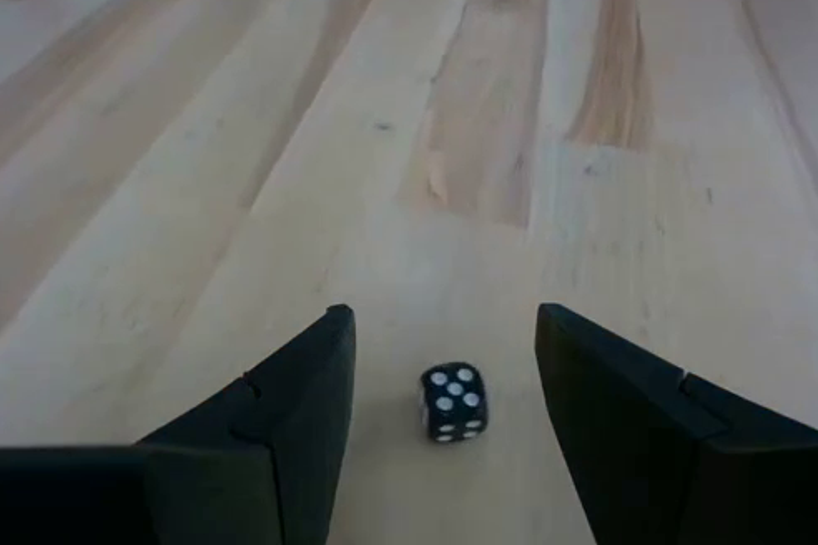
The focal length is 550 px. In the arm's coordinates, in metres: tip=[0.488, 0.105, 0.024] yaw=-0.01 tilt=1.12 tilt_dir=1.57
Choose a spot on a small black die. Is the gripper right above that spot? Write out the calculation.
Small black die: pixel (453, 401)
Where the gripper would land: (454, 381)
Offset right in the image ≈ -0.001 m
Offset up in the image ≈ -0.004 m
Image right, in the arm's axes = (cos(yaw), sin(yaw)) = (cos(-0.01), sin(-0.01)) = (1.000, -0.010)
Image up, in the arm's axes = (-sin(yaw), cos(yaw)) = (0.010, 1.000)
Move = offset right × image right + offset up × image up = -0.001 × (1.000, -0.010) + (-0.004) × (0.010, 1.000) = (-0.001, -0.004) m
Goal = tip + move = (0.488, 0.105) + (-0.001, -0.004) = (0.487, 0.101) m
Length of the move = √((-0.001)² + (-0.004)²) = 0.004 m
Lined up (within 0.02 m)? 0.004 < 0.02, so yes
